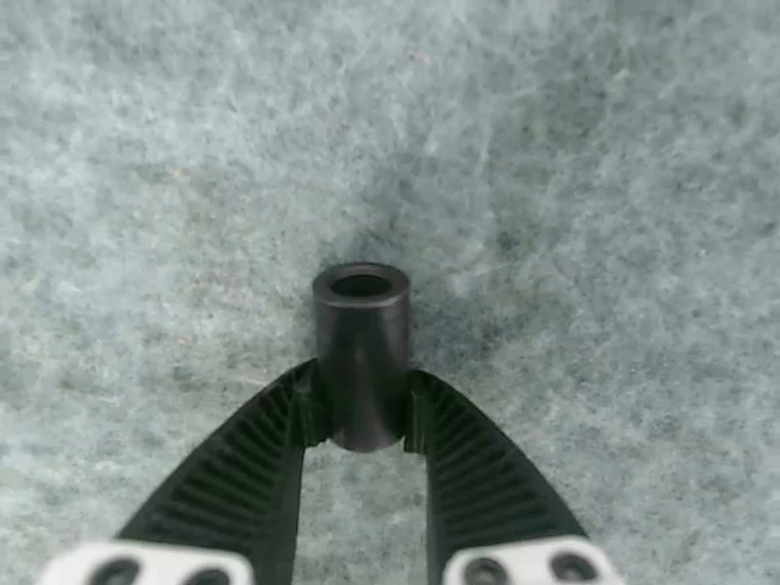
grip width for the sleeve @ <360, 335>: 0.7 inches
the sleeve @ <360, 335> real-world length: 1.6 inches
